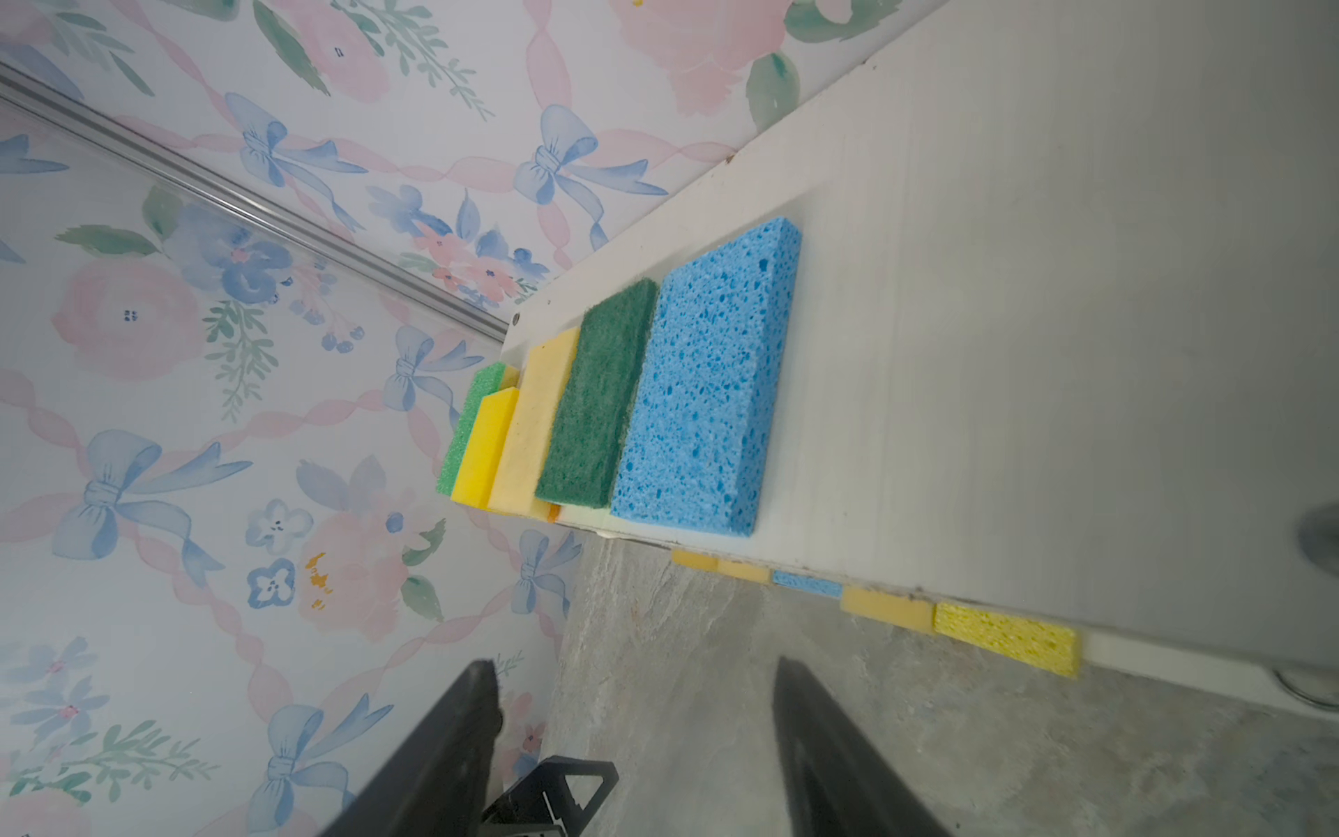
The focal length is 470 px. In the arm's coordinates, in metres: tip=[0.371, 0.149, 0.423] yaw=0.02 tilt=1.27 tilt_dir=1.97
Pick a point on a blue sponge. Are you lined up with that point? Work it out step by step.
Blue sponge: at (694, 451)
Spot straight below the gripper: (1109, 746)
Error right in the image ≈ -0.025 m
Error up in the image ≈ 0.086 m
Image right, in the arm's axes = (cos(yaw), sin(yaw)) = (cos(0.02), sin(0.02)) = (1.000, 0.020)
Image up, in the arm's axes = (-sin(yaw), cos(yaw)) = (-0.020, 1.000)
Move = error right * image right + error up * image up = -0.025 * (1.000, 0.020) + 0.086 * (-0.020, 1.000) = (-0.027, 0.085) m
Target = tip + move = (0.371, 0.149) + (-0.027, 0.085) = (0.344, 0.234) m
Length of the move = sqrt((-0.027)^2 + 0.085^2) = 0.089 m
Lined up (within 0.02 m)? 0.089 >= 0.02, so no
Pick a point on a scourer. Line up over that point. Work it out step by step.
Scourer: at (583, 446)
Spot straight below the gripper: (1109, 746)
Error right in the image ≈ -0.097 m
Error up in the image ≈ 0.120 m
Image right, in the arm's axes = (cos(yaw), sin(yaw)) = (cos(0.02), sin(0.02)) = (1.000, 0.020)
Image up, in the arm's axes = (-sin(yaw), cos(yaw)) = (-0.020, 1.000)
Move = error right * image right + error up * image up = -0.097 * (1.000, 0.020) + 0.120 * (-0.020, 1.000) = (-0.099, 0.118) m
Target = tip + move = (0.371, 0.149) + (-0.099, 0.118) = (0.272, 0.267) m
Length of the move = sqrt((-0.099)^2 + 0.118^2) = 0.154 m
Lined up before moving (within 0.02 m)? 0.154 >= 0.02, so no
